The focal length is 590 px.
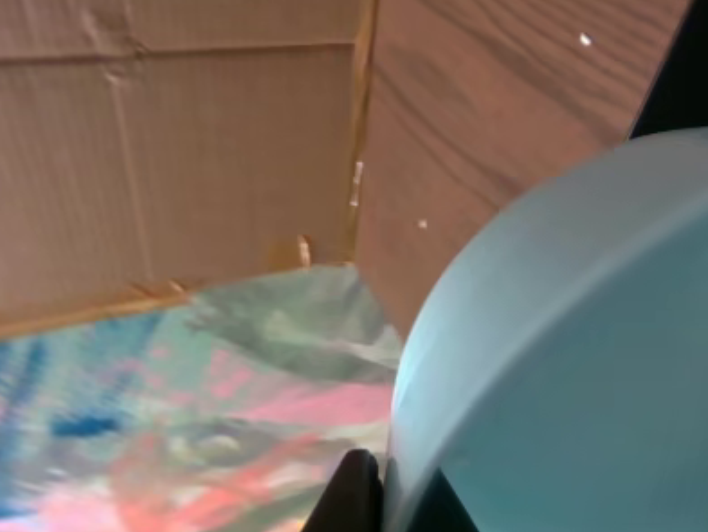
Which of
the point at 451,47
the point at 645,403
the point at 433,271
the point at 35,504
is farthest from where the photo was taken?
the point at 35,504

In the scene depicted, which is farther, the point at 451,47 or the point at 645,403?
the point at 451,47

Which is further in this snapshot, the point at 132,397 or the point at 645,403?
the point at 132,397

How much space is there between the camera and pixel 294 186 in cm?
49.9

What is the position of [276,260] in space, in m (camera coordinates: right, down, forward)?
(-0.070, -0.005, 0.544)

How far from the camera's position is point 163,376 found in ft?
1.94

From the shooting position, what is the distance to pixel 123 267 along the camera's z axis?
1.595 feet

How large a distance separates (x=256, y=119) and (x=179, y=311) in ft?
0.66

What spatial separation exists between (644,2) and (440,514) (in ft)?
0.70

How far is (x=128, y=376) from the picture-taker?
57.4 cm

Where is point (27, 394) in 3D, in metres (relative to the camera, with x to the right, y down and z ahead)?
(-0.294, 0.116, 0.542)

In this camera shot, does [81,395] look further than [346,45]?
Yes

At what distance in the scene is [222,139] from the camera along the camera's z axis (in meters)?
0.45

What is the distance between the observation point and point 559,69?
0.26 meters

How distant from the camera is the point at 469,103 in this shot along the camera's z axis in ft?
1.08

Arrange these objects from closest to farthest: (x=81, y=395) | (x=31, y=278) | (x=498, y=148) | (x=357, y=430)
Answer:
1. (x=498, y=148)
2. (x=31, y=278)
3. (x=81, y=395)
4. (x=357, y=430)

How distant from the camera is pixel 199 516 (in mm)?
784

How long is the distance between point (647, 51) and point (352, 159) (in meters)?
0.31

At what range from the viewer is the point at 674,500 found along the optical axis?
15.1 cm

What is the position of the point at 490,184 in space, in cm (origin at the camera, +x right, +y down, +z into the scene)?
(7.7, -4.6, 32.6)

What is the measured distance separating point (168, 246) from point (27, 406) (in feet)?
0.71

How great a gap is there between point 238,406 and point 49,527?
0.844ft

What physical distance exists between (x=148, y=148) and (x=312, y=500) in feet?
2.07
